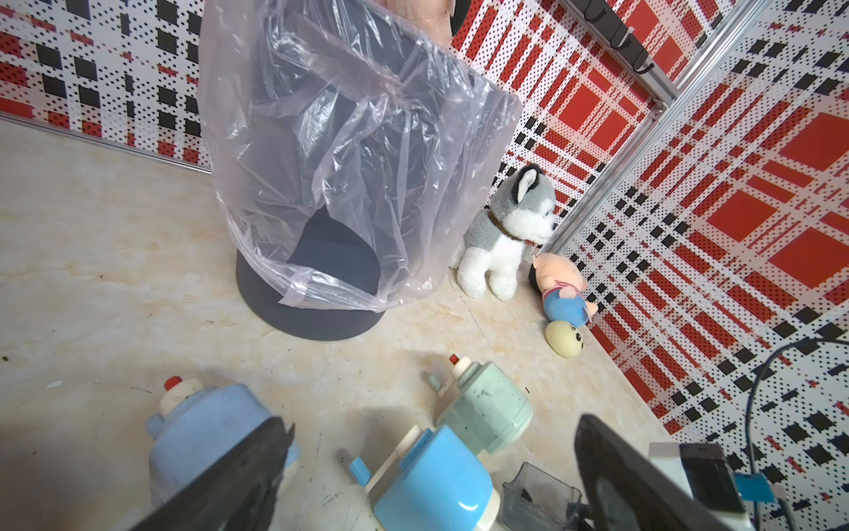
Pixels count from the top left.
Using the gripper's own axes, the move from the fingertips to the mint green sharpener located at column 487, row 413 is 5.6 cm right, 16.0 cm down and 13.0 cm forward.
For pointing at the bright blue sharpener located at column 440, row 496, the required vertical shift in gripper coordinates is down.
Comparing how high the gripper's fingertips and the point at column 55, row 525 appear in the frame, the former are higher.
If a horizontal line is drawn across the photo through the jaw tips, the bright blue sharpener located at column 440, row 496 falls below it.
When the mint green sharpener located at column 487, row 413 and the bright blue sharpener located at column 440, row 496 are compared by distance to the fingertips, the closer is the bright blue sharpener.
